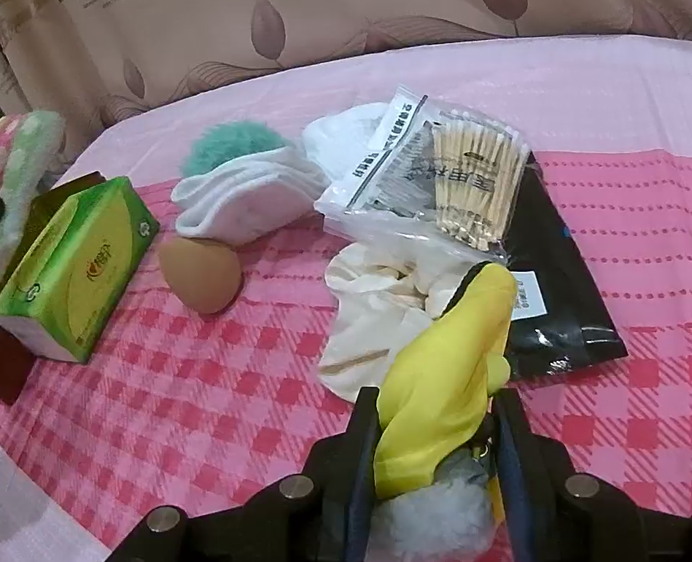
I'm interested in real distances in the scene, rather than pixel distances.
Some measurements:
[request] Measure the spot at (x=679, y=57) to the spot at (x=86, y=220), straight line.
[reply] 50.2 cm
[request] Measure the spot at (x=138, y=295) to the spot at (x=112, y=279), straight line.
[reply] 2.7 cm
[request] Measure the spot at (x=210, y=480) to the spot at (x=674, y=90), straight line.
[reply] 39.8 cm
